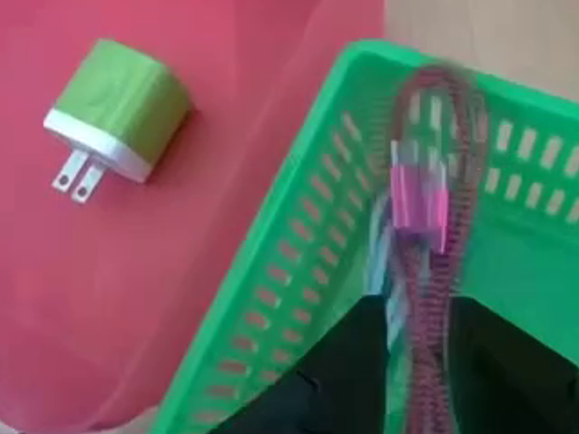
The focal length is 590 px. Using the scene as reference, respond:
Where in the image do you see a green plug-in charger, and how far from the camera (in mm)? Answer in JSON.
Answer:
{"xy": [114, 114], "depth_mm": 212}

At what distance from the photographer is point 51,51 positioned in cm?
27.1

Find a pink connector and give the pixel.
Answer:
[417,199]

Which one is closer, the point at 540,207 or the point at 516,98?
the point at 516,98

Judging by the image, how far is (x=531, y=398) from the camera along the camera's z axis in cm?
6.5

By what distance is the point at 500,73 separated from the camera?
0.695ft

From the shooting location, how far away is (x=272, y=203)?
0.15 meters

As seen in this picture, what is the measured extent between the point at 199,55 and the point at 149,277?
9.4cm

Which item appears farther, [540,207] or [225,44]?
[225,44]

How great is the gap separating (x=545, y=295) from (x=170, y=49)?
0.18 meters

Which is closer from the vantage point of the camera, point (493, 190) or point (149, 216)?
point (493, 190)

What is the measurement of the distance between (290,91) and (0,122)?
15.0 centimetres

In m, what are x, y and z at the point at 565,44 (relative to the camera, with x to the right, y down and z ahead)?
(0.103, -0.065, 0.208)

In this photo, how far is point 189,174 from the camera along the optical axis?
23.3cm

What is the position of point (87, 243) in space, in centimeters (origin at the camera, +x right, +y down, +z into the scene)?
(-7.6, 1.0, 23.5)

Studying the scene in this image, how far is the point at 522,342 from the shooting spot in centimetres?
8.1

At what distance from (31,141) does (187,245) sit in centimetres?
8.7

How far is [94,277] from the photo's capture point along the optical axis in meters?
0.23

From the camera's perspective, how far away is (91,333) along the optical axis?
0.729 feet

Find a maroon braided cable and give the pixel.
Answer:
(422, 237)
